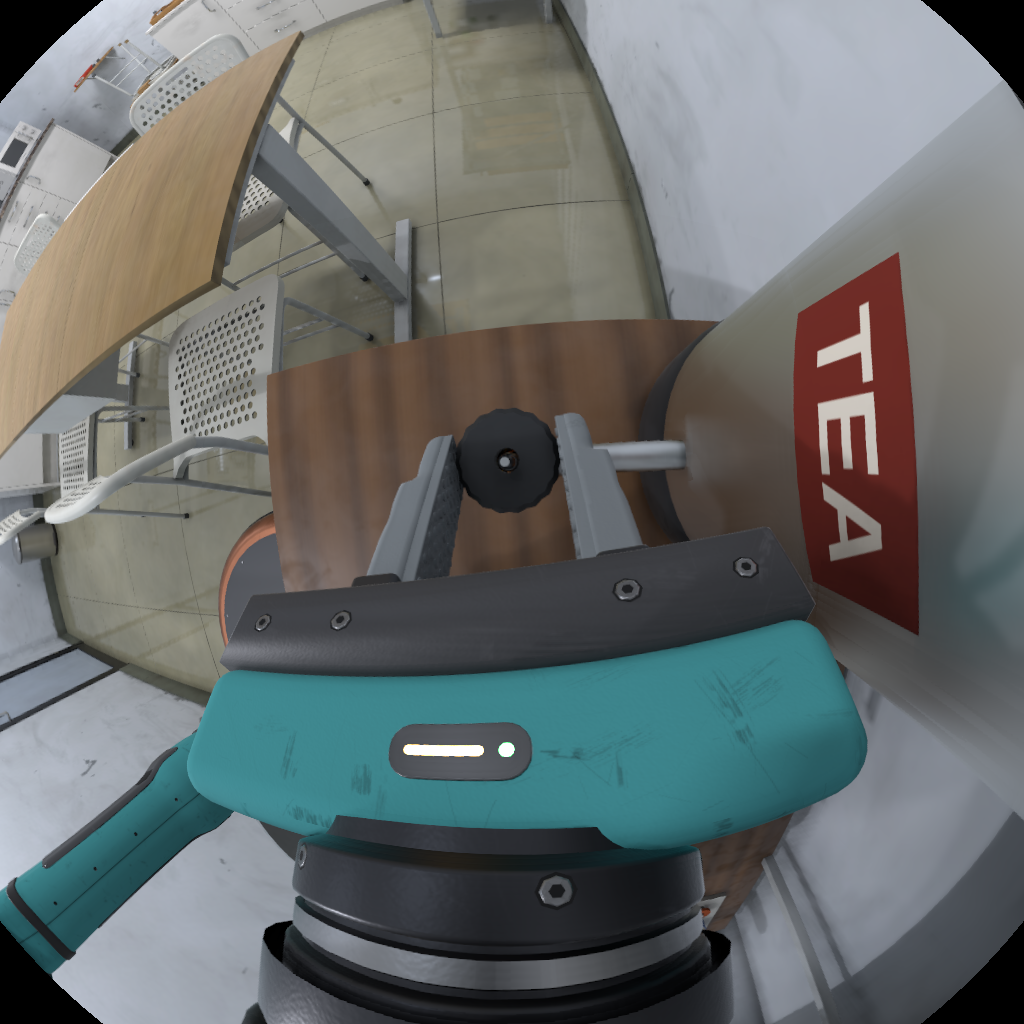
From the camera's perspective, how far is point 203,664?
126.9 centimetres

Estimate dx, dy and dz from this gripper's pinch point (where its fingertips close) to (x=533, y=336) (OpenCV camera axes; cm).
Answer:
(1.9, -11.5, 14.3)

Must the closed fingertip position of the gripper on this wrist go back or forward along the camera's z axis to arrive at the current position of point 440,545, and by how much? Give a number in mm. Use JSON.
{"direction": "back", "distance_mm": 39}

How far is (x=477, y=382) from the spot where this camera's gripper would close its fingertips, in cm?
17.3

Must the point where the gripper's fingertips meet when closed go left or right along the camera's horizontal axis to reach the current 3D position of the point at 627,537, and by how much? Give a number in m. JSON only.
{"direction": "right", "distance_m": 0.027}

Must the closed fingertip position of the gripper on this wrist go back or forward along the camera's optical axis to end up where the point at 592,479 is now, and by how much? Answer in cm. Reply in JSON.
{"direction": "back", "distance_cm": 4.6}

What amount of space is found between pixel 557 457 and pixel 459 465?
0.116 ft

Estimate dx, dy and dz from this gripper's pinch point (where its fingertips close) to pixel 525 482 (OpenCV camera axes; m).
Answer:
(0.006, 0.015, -0.011)

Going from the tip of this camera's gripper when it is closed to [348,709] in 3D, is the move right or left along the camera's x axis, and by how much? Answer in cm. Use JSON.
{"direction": "left", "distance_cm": 2.3}

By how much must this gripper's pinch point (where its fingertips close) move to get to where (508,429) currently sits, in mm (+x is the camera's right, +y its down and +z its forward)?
(0, -4, -13)

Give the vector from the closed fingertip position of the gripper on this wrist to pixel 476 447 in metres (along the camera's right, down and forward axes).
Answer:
(-0.011, 0.002, -0.011)

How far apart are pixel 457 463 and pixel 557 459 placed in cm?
3.6

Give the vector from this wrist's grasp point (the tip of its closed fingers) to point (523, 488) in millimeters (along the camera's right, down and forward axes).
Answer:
(5, 17, -11)

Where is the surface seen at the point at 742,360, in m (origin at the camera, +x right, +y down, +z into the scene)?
(0.086, -0.056, 0.122)

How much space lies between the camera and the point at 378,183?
963 mm

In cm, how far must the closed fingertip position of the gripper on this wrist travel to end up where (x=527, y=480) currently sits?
1.9

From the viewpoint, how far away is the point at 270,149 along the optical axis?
33.1 centimetres

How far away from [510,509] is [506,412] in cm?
3.5

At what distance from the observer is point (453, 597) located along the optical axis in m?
0.066

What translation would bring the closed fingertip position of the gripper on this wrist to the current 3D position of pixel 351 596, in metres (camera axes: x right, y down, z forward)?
(-0.029, 0.041, -0.080)
